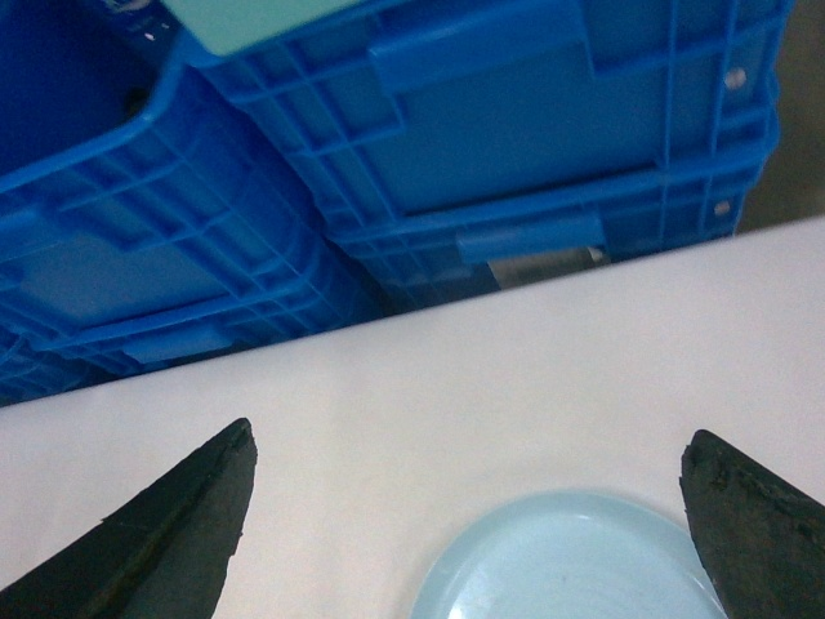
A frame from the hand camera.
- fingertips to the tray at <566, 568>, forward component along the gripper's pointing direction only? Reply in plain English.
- The gripper's remaining advance to be level with the tray at <566, 568> is 0.101 metres.
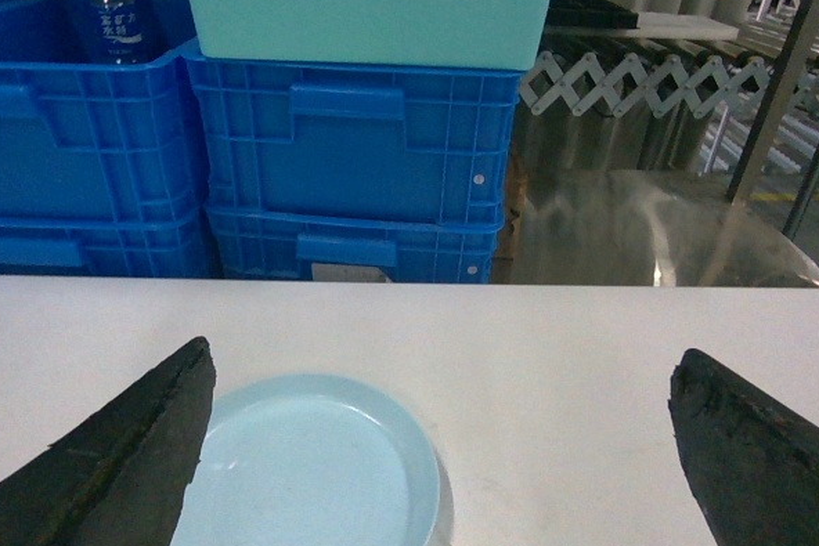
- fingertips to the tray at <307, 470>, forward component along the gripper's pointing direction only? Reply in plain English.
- The gripper's remaining advance to be level with the tray at <307, 470> is 0.163 metres.
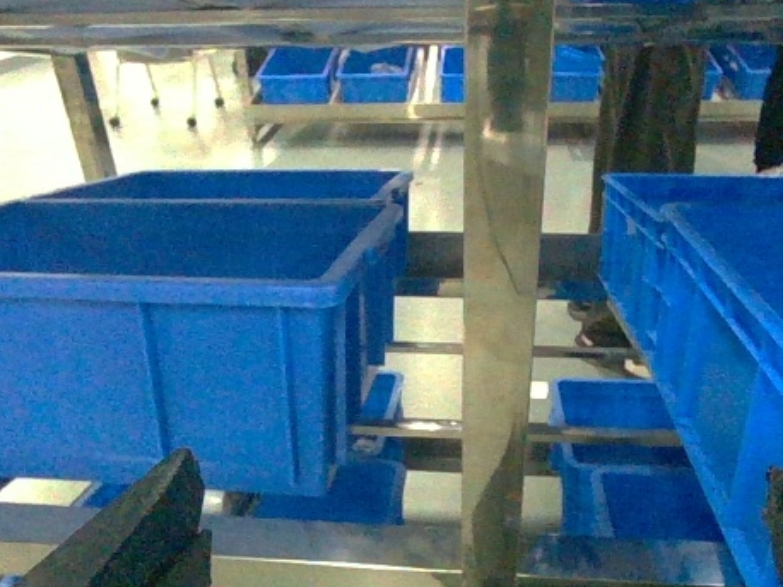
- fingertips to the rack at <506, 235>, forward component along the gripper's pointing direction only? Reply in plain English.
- The gripper's remaining advance to be level with the rack at <506, 235> is 0.238 metres.
